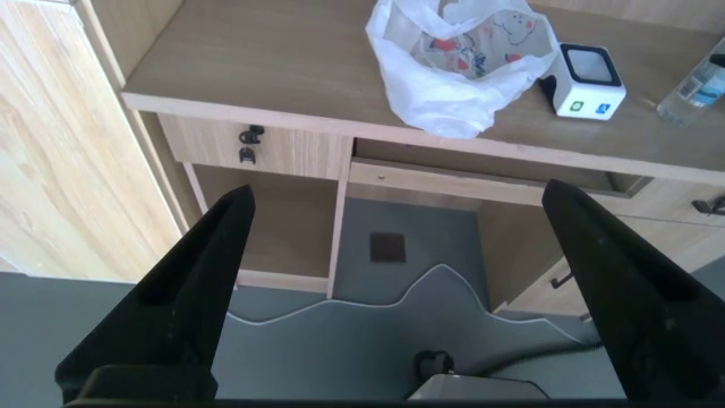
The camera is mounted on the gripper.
**Compared with the surface at (640,37), is the surface at (491,129) closer to the camera?**
yes

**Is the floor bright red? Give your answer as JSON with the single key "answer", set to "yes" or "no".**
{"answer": "no"}

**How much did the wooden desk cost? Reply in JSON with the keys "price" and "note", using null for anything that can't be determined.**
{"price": null, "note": "The photo doesn't show what the desk cost."}

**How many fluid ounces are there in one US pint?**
There are 16 US fluid ounces in one US pint.

**Pick the farther one: the surface at (228,24) or the surface at (531,322). Use a full sentence.**
Of the surface at (228,24) and the surface at (531,322), the one with the larger depth is the surface at (531,322).

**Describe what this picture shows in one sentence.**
Two black gripper fingers frame a view of a light wooden desk with drawers and open compartments, with a white plastic bag, a small white device and a clear bottle on top and a pale cable running across the grey floor.

**What's the z-distance of the surface at (313,260) from the camera? Use a full sentence.**
The surface at (313,260) has a depth from the camera of 103.9 centimetres.

**What's the z-distance of the bag at (452,57) from the camera? Use a full sentence.**
Judging by eye, the bag at (452,57) is 65.9 centimetres from the camera.

